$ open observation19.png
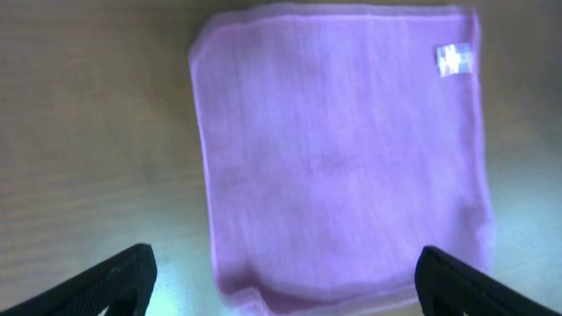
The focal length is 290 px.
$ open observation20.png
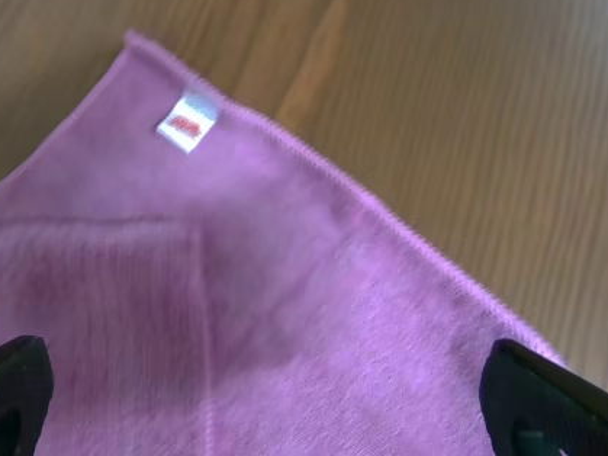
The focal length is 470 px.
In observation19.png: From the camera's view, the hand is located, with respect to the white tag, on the left.
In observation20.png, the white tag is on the left.
